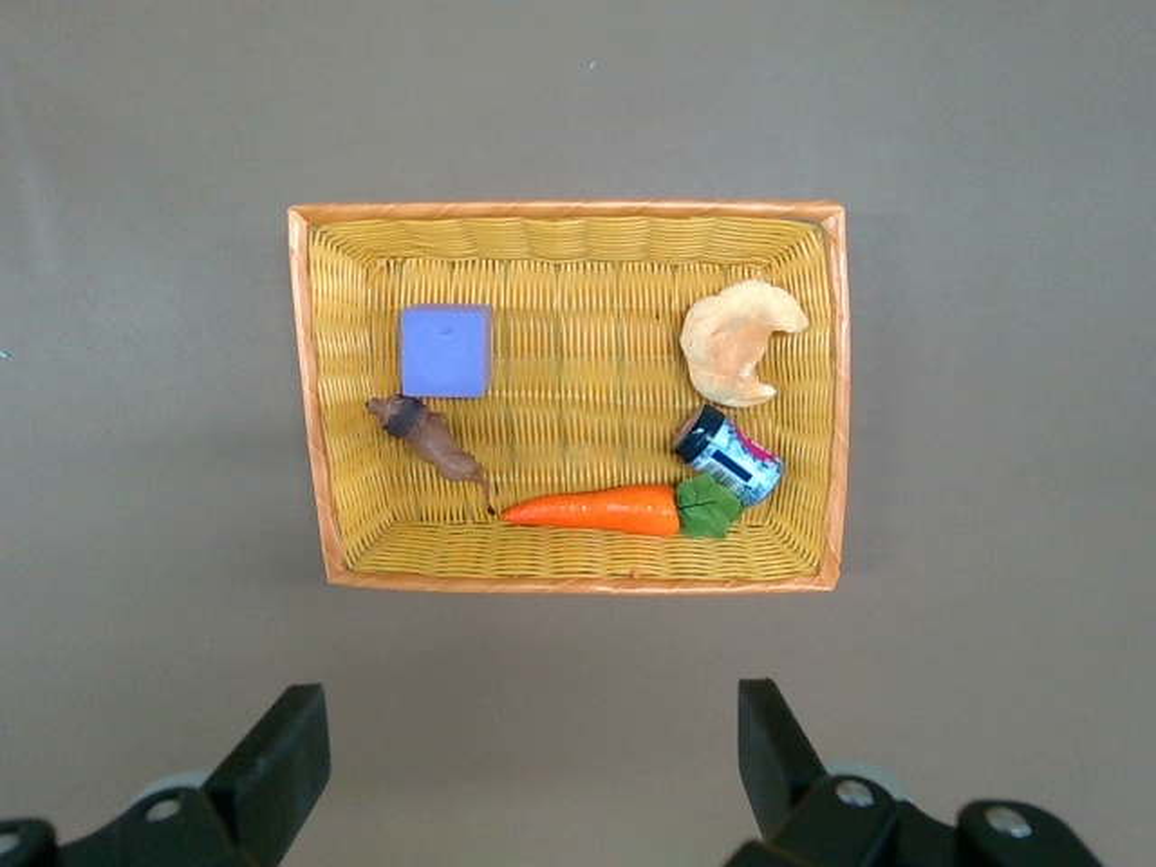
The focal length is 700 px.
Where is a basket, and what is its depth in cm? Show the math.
Position in the image: (591, 284)
Edge pixels: (304, 398), (848, 398)
Span in pixels = 848 − 304 = 544 px
True span ≈ 38.9 cm
Distance from the camera = focal length × true span ÷ span in pixels = 700 × 38.9 ÷ 544 = 50.1 cm
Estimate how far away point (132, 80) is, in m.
0.538
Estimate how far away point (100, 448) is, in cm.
58.0
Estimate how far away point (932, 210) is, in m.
0.537
